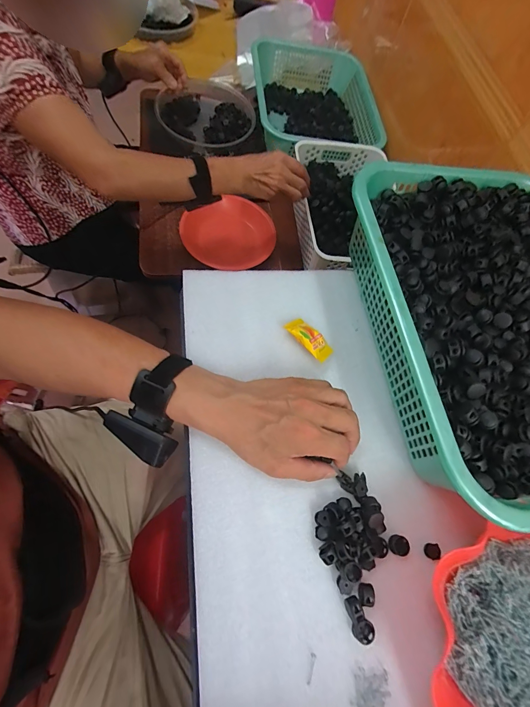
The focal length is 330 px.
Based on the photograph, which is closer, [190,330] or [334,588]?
[334,588]

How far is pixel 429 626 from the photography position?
0.936ft

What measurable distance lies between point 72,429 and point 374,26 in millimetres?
1325

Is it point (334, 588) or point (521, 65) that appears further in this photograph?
point (521, 65)

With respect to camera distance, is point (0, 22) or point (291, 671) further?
point (0, 22)

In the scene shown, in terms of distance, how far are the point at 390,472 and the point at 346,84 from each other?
108.7 centimetres

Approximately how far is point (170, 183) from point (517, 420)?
21.80 inches

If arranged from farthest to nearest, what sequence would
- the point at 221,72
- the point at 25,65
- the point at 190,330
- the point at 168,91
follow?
the point at 221,72 > the point at 168,91 > the point at 25,65 > the point at 190,330

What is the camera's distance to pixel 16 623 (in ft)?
0.830

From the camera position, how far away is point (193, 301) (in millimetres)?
380

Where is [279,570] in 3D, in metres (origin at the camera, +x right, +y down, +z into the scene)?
(0.013, 0.190, 0.286)

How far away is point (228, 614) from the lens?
27.0cm

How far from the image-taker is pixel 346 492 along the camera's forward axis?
1.059 feet

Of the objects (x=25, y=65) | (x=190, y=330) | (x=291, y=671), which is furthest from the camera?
(x=25, y=65)

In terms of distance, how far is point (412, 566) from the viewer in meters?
0.303

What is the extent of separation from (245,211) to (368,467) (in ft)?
1.872

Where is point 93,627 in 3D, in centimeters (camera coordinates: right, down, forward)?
(-20.3, 32.6, 38.7)

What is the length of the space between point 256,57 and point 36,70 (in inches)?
27.30

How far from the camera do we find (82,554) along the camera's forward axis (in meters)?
0.368

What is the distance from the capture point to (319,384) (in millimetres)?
327

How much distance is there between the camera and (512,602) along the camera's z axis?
0.282 meters

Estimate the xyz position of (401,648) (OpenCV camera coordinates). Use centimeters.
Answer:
(11.7, 25.2, 27.9)

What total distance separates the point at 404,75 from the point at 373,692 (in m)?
1.076
